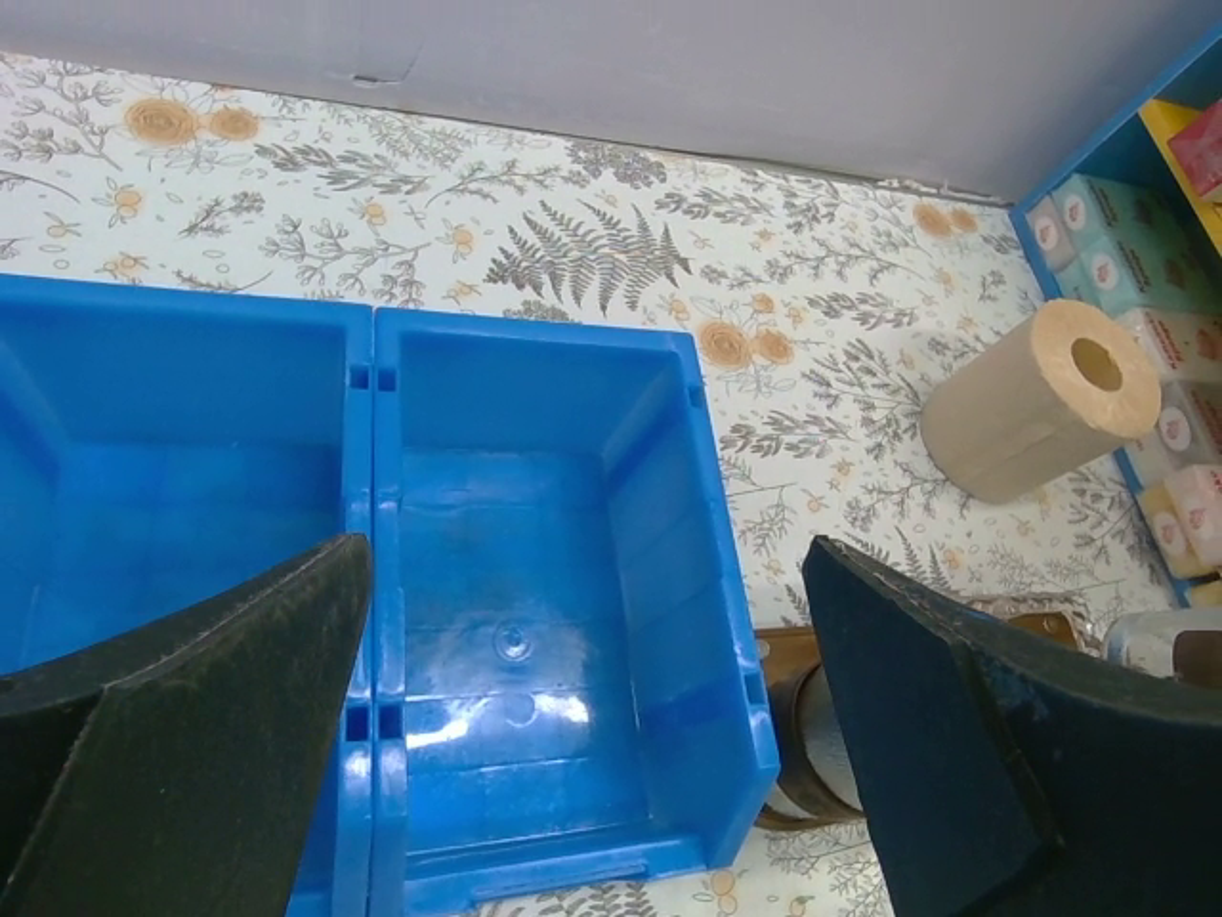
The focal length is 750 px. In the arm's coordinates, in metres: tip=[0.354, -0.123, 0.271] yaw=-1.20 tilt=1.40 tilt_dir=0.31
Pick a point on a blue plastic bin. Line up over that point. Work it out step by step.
Blue plastic bin: pixel (575, 726)
Where the gripper would land: (419, 744)
Gap right in the image ≈ 0.077 m
Gap up in the image ≈ 0.013 m
Image right, in the arm's axes = (cos(yaw), sin(yaw)) = (cos(-1.20), sin(-1.20)) = (0.362, -0.932)
Image up, in the arm's axes = (-sin(yaw), cos(yaw)) = (0.932, 0.362)
Move = gap right × image right + gap up × image up = 0.077 × (0.362, -0.932) + 0.013 × (0.932, 0.362) = (0.040, -0.067) m
Target = tip + move = (0.354, -0.123) + (0.040, -0.067) = (0.394, -0.190) m
Distance to move = √(0.040² + (-0.067)²) = 0.078 m
Lined up already (within 0.02 m)? 0.078 ≥ 0.02, so no
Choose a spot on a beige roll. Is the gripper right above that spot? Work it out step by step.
Beige roll: pixel (1062, 390)
Where the gripper would land: (419, 744)
Gap right in the image ≈ 0.347 m
Gap up in the image ≈ 0.207 m
Image right, in the arm's axes = (cos(yaw), sin(yaw)) = (cos(-1.20), sin(-1.20)) = (0.362, -0.932)
Image up, in the arm's axes = (-sin(yaw), cos(yaw)) = (0.932, 0.362)
Move = gap right × image right + gap up × image up = 0.347 × (0.362, -0.932) + 0.207 × (0.932, 0.362) = (0.319, -0.248) m
Target = tip + move = (0.354, -0.123) + (0.319, -0.248) = (0.673, -0.371) m
Distance to move = √(0.319² + (-0.248)²) = 0.404 m
Lined up (within 0.02 m)? 0.404 ≥ 0.02, so no
